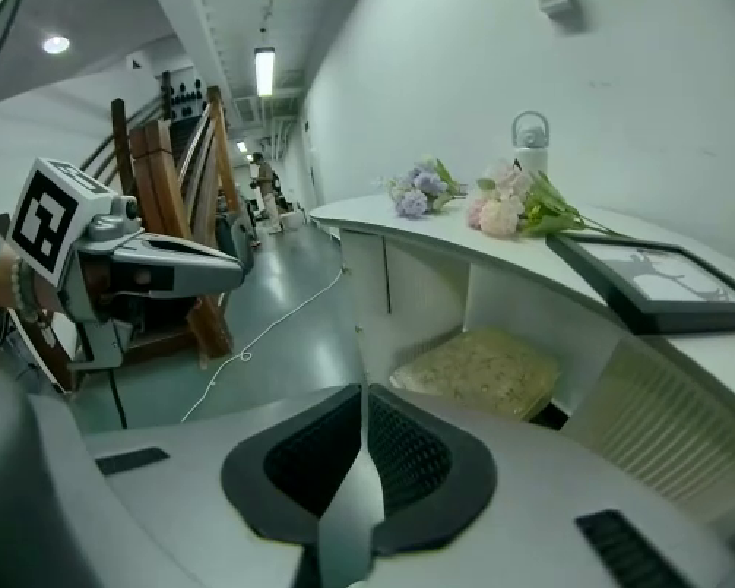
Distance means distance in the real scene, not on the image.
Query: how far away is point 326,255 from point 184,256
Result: The distance from point 184,256 to point 326,255 is 258.9 centimeters.
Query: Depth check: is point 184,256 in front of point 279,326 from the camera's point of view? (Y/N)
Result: Y.
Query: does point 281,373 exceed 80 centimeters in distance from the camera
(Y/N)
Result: Y.
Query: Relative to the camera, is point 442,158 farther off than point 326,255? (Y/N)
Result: N.
